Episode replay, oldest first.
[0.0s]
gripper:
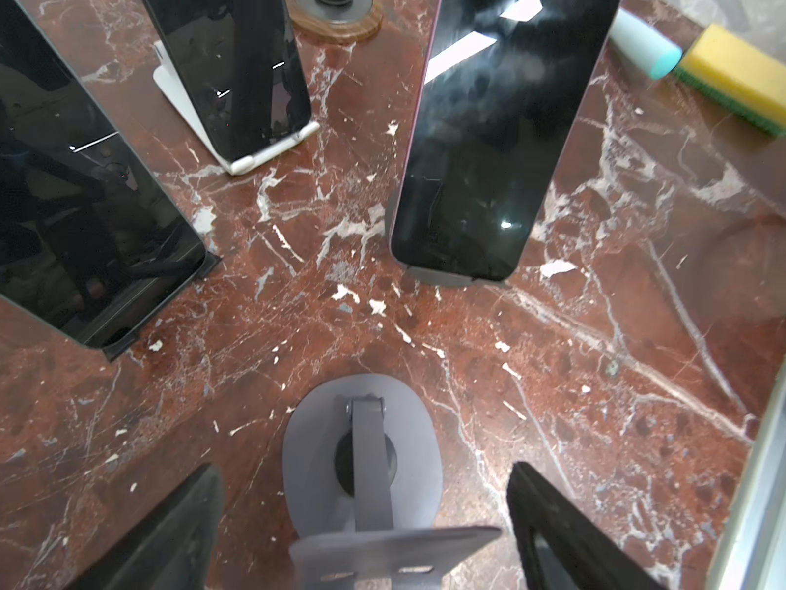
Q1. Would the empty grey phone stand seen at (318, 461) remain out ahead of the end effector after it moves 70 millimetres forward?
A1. no

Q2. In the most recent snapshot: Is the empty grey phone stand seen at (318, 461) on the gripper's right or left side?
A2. left

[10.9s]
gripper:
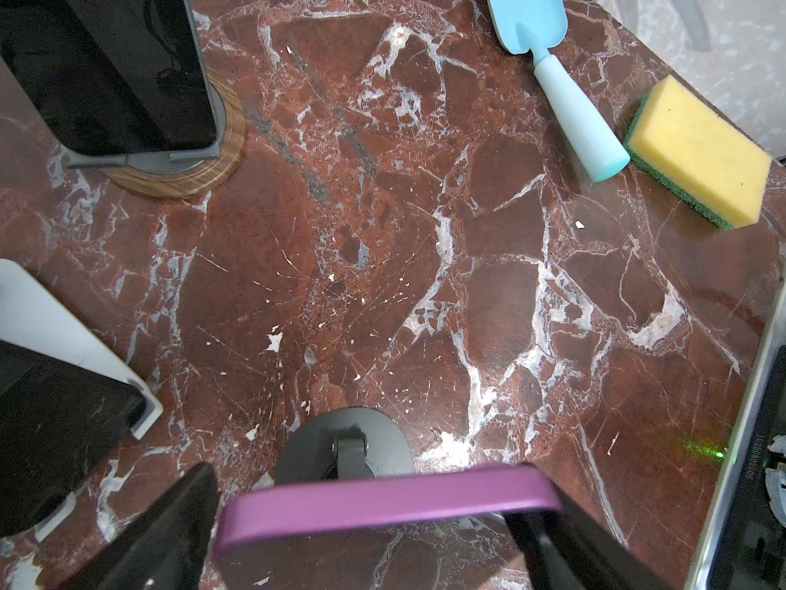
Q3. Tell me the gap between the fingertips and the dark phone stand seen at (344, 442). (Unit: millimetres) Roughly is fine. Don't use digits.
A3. ninety-nine millimetres

